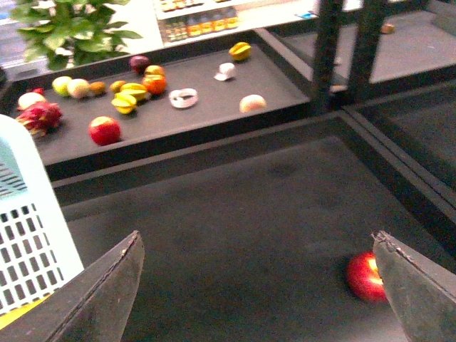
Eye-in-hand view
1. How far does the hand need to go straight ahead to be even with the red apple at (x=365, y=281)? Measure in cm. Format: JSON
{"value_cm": 23.2}
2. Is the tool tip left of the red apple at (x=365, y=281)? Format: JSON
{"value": true}
